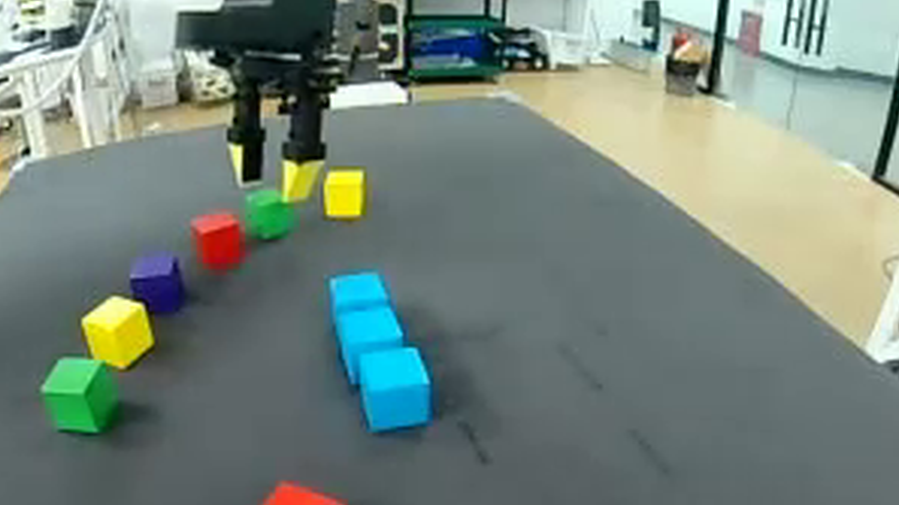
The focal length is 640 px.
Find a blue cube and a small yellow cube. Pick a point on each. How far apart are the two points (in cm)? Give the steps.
Blue cube: pixel (395, 391), depth ≈ 31.3 cm
Small yellow cube: pixel (349, 179), depth ≈ 52.3 cm
Difference in the image plane ≈ 17.0 cm
Depth difference = 52.3 - 31.3 = 21.0 cm
Total distance = √(difference in the image plane² + depth difference²) = √(17.0² + 21.0²) = 27.0 cm
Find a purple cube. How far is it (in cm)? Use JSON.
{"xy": [152, 276], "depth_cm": 39.1}
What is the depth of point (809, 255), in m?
2.145
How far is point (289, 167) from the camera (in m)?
0.456
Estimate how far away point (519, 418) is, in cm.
33.7
